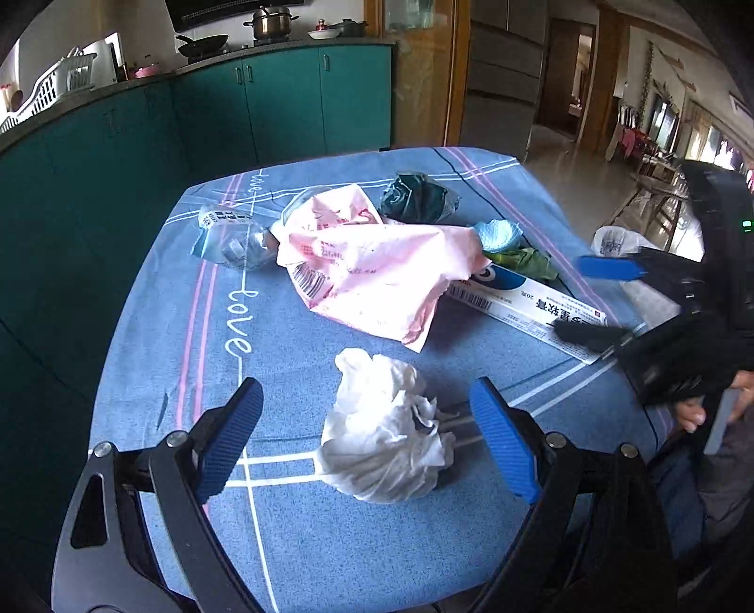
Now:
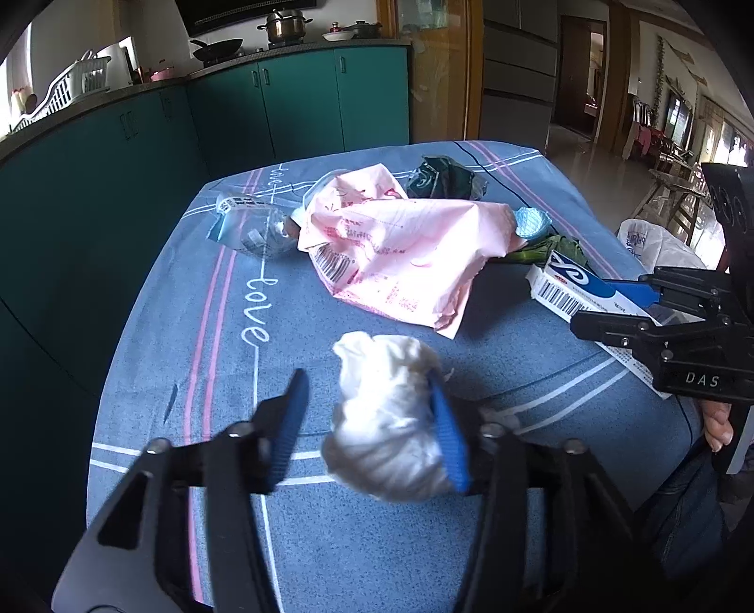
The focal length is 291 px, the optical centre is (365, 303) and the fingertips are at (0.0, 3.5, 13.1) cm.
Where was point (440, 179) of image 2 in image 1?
[413, 196]
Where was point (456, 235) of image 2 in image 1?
[423, 258]
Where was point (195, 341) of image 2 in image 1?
[182, 351]
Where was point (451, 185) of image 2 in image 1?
[423, 202]
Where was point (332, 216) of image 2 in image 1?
[308, 236]
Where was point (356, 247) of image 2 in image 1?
[331, 265]
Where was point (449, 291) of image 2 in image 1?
[415, 310]
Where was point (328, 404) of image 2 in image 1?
[306, 412]
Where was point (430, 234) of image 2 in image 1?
[399, 257]
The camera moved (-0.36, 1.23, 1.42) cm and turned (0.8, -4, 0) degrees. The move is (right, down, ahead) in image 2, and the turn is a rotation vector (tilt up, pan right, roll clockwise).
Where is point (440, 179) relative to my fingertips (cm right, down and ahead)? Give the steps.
Match in image 1: (413, 196)
Lens distortion: too large to triangulate
Estimated depth ≈ 19.4 cm
Right of the camera ≈ 5.5 cm
Down from the camera ≈ -9.0 cm
From the fingertips = (right, down, depth) - fingertips = (5.5, -9.0, 19.4) - (0.0, 3.5, 13.1) = (5.5, -12.5, 6.3) cm
Would the fingertips close on that exact spot? no
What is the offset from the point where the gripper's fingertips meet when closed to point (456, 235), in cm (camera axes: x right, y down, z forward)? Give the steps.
Match in image 1: (423, 258)
Lens distortion: too large to triangulate
Estimated depth ≈ 13.6 cm
Right of the camera ≈ 4.5 cm
Down from the camera ≈ -3.4 cm
From the fingertips = (right, down, depth) - fingertips = (4.5, -3.4, 13.6) - (0.0, 3.5, 13.1) = (4.5, -6.9, 0.5) cm
Would the fingertips close on that exact spot? no
